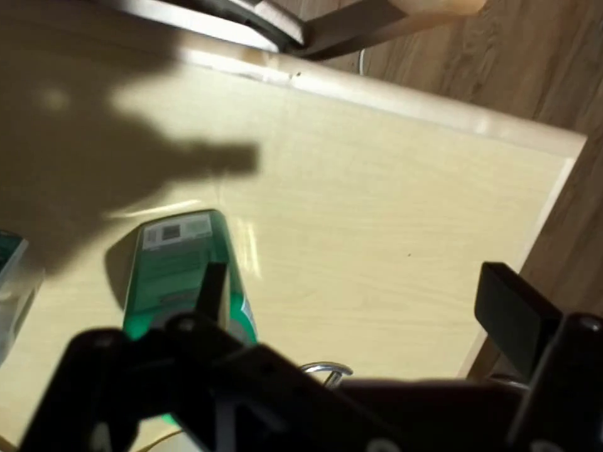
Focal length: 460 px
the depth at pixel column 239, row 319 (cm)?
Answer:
approx. 30 cm
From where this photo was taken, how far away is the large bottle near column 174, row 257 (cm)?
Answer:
approx. 35 cm
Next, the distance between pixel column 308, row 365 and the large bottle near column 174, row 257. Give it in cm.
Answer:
approx. 26 cm
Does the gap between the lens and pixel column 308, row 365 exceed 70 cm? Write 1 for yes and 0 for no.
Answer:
0
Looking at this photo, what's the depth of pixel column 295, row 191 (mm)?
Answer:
approx. 456 mm
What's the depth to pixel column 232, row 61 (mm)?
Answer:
approx. 391 mm
